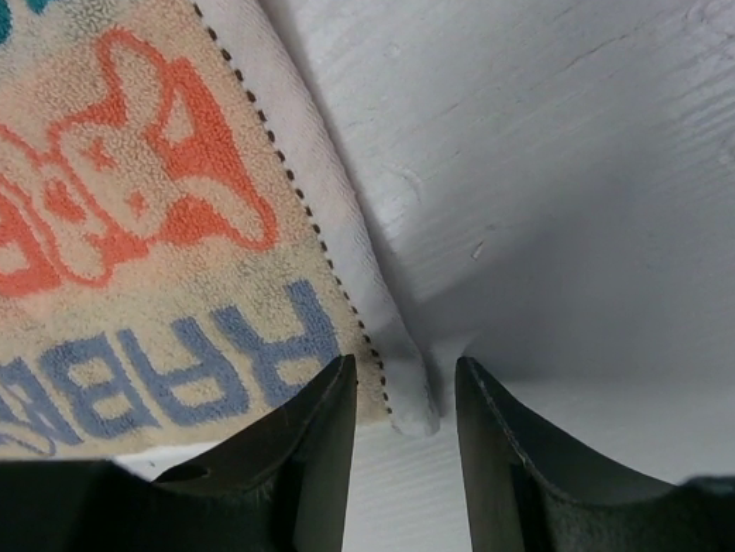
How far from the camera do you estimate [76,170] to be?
157 mm

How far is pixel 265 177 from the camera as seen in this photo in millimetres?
137

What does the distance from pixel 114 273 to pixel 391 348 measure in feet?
0.287

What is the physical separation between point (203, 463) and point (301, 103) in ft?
0.263

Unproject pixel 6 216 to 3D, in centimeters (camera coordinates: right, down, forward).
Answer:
(-10.9, -1.8, 17.6)

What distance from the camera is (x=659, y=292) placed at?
0.117m

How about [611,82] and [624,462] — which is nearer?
[611,82]

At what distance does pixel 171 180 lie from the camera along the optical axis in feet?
0.485

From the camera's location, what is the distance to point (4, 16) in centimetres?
14.1

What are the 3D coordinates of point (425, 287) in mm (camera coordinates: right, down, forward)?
(14, 3, 137)

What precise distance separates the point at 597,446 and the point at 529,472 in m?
0.085

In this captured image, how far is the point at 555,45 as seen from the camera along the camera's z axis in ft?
0.335

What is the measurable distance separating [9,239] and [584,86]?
0.172m

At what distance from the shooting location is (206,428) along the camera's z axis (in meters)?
0.196

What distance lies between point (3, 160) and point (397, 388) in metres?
0.128

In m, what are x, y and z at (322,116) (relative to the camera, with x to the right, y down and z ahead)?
(-0.010, -0.035, 0.125)

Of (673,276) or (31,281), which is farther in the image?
(31,281)

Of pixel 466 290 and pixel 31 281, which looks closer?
pixel 466 290

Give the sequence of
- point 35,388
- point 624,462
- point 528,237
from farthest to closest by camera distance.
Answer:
1. point 35,388
2. point 624,462
3. point 528,237

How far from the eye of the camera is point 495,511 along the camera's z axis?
0.079 m

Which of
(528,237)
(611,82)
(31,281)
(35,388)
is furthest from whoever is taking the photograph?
(35,388)

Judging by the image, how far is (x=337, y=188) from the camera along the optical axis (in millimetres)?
133

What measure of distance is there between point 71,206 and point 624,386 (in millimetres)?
159
